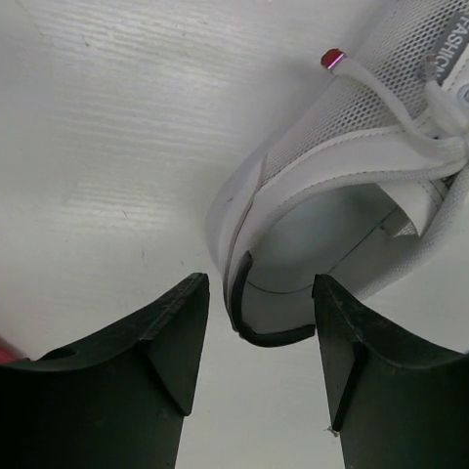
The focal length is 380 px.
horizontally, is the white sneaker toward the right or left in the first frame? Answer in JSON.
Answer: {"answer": "right"}
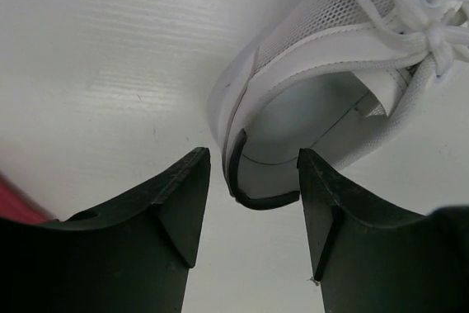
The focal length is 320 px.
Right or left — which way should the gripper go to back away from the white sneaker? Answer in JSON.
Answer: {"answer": "left"}
